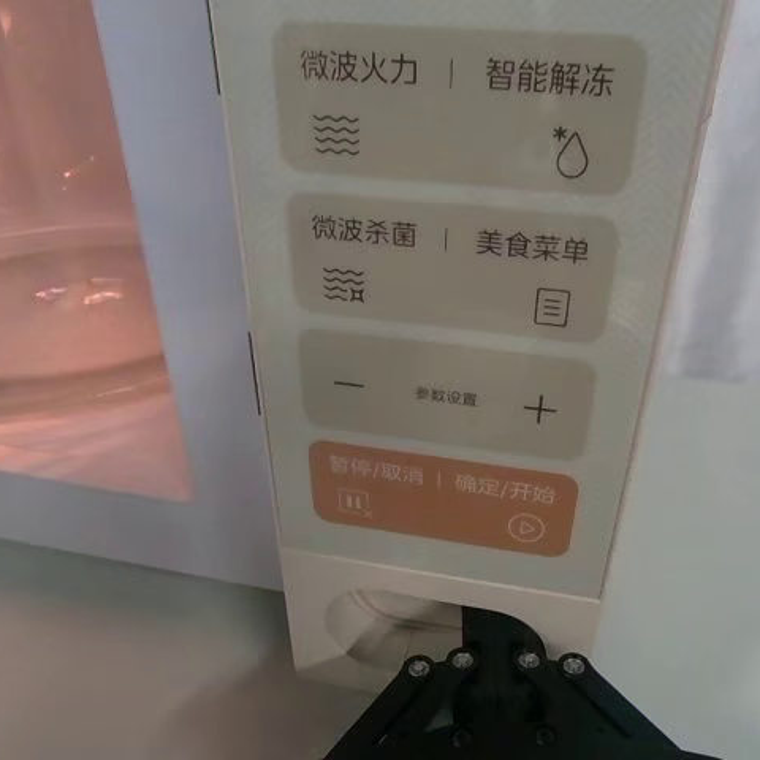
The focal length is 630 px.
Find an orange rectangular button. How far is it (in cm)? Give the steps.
Location: (399, 491)
Edges: (312, 480), (572, 518)
Span in pixels = √((572 - 312)² + (518 - 480)²) = 263 px
Actual span ≈ 5.9 cm
Distance from the camera = focal length × actual span / span in pixels = 630 × 5.9 / 263 = 14.1 cm
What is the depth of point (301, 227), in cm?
11.3
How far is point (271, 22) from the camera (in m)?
0.098
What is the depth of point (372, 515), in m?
0.143
